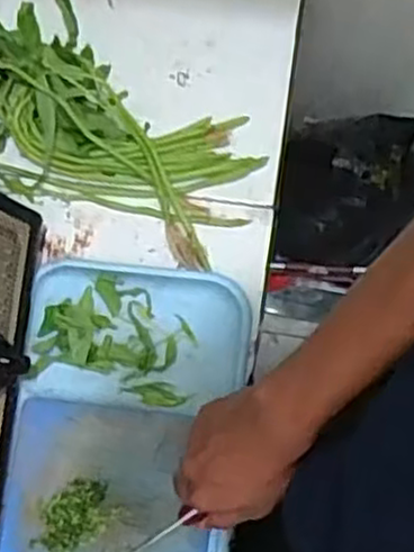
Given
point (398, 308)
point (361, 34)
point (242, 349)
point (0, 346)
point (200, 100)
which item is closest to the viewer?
point (398, 308)

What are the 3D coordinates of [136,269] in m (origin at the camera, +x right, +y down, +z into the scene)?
(-0.061, -0.005, 0.708)

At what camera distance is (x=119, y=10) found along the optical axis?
78.1cm

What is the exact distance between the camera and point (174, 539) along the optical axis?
0.639m

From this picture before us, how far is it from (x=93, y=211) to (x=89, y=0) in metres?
0.206

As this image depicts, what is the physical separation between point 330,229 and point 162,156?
0.417m

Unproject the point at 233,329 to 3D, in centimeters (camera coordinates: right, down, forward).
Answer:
(2.3, 4.8, 71.2)

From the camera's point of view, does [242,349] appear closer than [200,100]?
Yes

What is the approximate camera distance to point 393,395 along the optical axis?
0.467 m

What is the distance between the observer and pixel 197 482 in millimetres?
597

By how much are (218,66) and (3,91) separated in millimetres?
198

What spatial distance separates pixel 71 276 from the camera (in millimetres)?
709

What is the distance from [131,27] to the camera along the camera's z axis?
778mm

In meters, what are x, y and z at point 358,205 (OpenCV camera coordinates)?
(0.200, -0.092, 1.093)

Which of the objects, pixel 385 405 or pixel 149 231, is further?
pixel 149 231

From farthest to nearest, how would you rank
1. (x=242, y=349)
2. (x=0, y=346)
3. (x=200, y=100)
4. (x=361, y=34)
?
(x=361, y=34)
(x=200, y=100)
(x=242, y=349)
(x=0, y=346)

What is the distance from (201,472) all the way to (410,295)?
0.221 meters

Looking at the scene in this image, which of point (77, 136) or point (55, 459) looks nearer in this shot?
point (55, 459)

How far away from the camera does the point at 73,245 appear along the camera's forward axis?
2.417ft

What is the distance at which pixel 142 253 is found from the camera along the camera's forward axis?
73.7cm

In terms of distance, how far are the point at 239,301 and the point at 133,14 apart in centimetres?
29.1

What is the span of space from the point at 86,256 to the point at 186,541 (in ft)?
0.881

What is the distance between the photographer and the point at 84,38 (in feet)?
2.569
